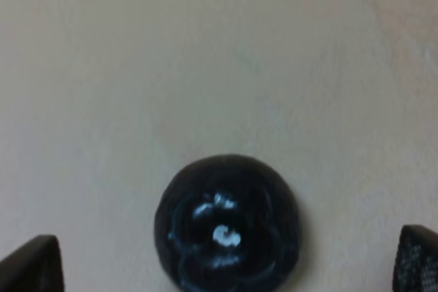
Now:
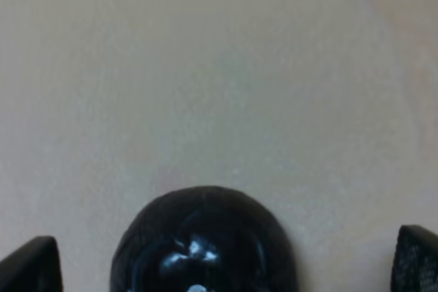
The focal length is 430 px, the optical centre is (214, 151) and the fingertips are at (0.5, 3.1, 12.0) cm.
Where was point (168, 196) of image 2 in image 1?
[195, 163]
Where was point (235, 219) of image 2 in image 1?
[248, 176]
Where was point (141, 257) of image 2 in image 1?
[178, 208]
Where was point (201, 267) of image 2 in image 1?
[224, 212]
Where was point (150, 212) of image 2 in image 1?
[182, 175]
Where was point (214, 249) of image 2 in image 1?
[232, 198]
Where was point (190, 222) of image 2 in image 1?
[213, 179]
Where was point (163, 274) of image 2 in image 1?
[195, 219]
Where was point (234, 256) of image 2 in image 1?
[248, 203]
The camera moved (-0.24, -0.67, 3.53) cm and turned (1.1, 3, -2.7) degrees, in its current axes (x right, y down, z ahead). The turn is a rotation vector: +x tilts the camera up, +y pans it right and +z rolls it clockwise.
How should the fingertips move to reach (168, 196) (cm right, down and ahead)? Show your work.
In image 1: (195, 163)
Lens distortion: small
Corrected for the turn = (195, 163) rotated by (-1.1, -3, 2.7) degrees = (172, 170)
Shift in y = 170 - 196 = -26 px
Pixels from centre = 170 - 151 = 19 px
Depth = (focal length · move down - pixels from centre · move ahead) / shift = (430 · (-0.67) - 19 · 3.53) / (-26) = (-288.1 - 67.07) / (-26) = -355.17 / (-26) = 13.7 cm
Right of the camera = (x - centre x) · depth / focal length = (168 - 214) · 13.7 / 430 = -1.5 cm
Down from the camera = (y - centre y) · depth / focal length = (196 - 151) · 13.7 / 430 = 1.4 cm
From the fingertips = (right, down, depth) - fingertips = (-1.5, 1.4, 13.7) - (0.5, 3.1, 12.0) = (-2.0, -1.7, 1.7) cm
Between the fingers? no
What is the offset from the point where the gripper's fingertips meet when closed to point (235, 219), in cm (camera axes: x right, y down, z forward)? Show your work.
In image 1: (248, 176)
Lens distortion: small
Corrected for the turn = (248, 176) rotated by (-1.1, -3, 2.7) degrees = (224, 185)
Shift in y = 185 - 219 = -34 px
Pixels from centre = 185 - 151 = 34 px
Depth = (focal length · move down - pixels from centre · move ahead) / shift = (430 · (-0.67) - 34 · 3.53) / (-34) = (-288.1 - 120.02) / (-34) = -408.12 / (-34) = 12.0 cm
Right of the camera = (x - centre x) · depth / focal length = (235 - 214) · 12.0 / 430 = 0.6 cm
Down from the camera = (y - centre y) · depth / focal length = (219 - 151) · 12.0 / 430 = 1.9 cm
From the fingertips = (right, down, depth) - fingertips = (0.6, 1.9, 12.0) - (0.5, 3.1, 12.0) = (0.1, -1.2, 0.0) cm
Between the fingers? maybe
